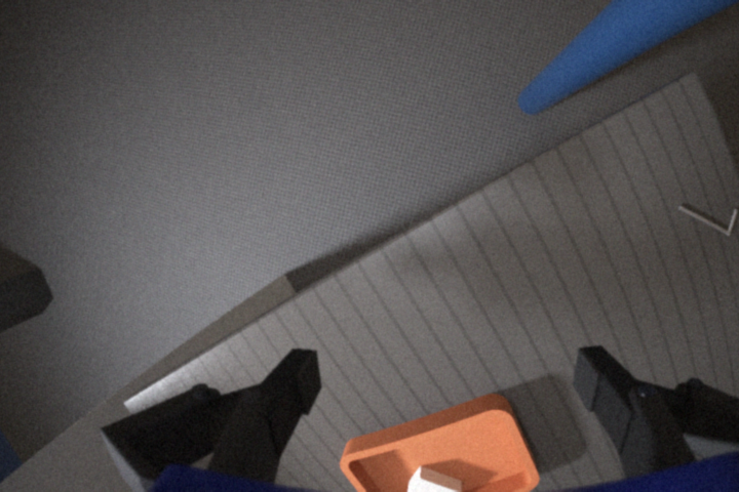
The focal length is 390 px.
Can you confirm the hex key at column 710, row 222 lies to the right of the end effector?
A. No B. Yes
B
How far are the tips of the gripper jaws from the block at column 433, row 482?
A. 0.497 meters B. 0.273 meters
B
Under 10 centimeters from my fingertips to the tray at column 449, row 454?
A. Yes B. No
B
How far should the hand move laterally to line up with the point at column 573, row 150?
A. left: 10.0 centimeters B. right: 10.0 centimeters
B
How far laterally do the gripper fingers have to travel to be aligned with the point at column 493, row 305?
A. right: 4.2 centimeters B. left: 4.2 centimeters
A
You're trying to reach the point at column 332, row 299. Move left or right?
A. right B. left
B
